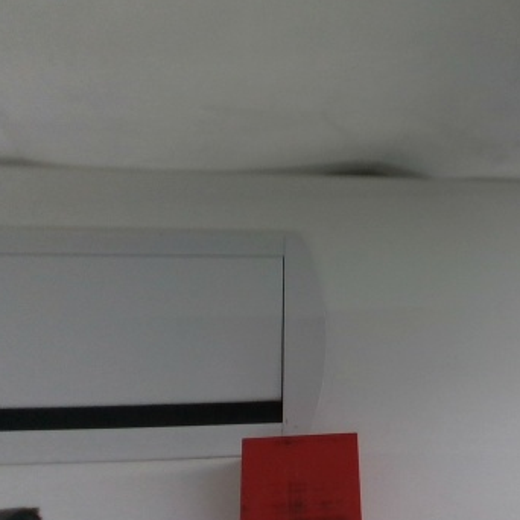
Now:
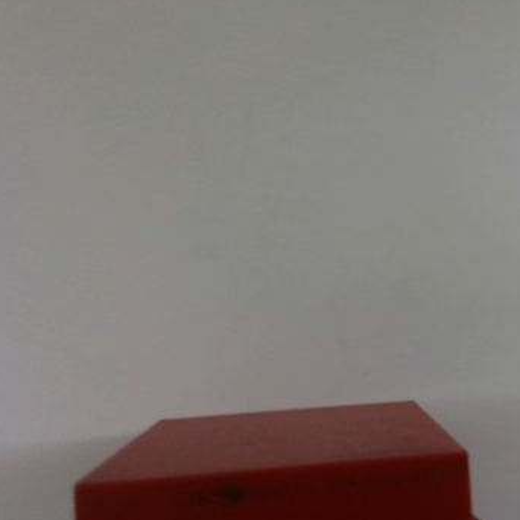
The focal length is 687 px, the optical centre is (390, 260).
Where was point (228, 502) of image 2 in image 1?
on the gripper
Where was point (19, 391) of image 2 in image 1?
out of view
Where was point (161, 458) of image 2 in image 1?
on the gripper
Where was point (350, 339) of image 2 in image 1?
out of view
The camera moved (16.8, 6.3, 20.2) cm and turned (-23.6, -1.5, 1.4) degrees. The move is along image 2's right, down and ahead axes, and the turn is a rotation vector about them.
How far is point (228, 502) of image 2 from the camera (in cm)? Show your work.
In image 1: it moves with the camera, so can't triangulate
Depth by eye: about 10.0 cm
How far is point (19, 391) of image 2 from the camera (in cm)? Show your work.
In image 1: out of view, so can't triangulate
Depth by eye: about 16.9 cm
